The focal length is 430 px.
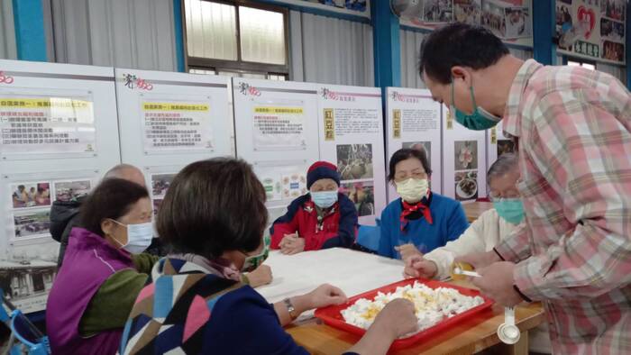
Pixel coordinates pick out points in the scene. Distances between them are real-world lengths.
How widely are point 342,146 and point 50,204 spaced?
8.14ft

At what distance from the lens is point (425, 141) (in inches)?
192

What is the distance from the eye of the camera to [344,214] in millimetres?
3043

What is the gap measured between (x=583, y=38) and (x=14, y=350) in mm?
9098

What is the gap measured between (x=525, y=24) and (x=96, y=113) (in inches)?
261

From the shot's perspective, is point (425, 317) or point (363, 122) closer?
point (425, 317)

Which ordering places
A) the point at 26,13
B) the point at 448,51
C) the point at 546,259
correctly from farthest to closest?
the point at 26,13 > the point at 448,51 > the point at 546,259

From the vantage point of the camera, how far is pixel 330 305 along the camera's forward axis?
143cm

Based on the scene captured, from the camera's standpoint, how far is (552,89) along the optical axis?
854 millimetres

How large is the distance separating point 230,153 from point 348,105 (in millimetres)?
1346

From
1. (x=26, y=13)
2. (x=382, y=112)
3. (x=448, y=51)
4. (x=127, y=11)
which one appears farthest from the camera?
(x=382, y=112)

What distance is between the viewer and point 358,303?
4.67 ft

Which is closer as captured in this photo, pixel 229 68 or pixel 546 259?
pixel 546 259

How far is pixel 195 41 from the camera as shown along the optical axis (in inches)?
166

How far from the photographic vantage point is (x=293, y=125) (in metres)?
3.86

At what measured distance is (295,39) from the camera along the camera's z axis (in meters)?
4.84

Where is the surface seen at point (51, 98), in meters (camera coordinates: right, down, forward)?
(-1.65, -0.49, 2.71)

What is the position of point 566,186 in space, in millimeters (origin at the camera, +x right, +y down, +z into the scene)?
(471, 18, 813)

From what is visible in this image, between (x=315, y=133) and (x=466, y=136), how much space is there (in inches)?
89.4

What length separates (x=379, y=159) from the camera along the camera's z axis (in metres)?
4.50

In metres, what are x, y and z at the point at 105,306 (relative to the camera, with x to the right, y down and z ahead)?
(-0.70, 0.43, 1.45)

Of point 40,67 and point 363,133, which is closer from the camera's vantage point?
point 40,67

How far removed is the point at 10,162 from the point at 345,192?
273cm
